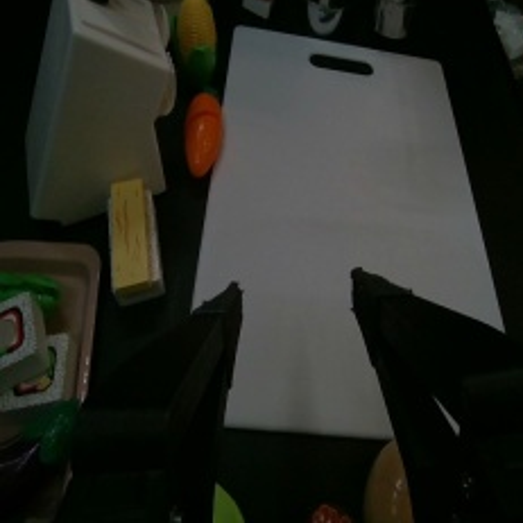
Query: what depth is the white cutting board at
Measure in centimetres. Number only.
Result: 37.4
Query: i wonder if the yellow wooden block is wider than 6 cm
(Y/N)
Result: N
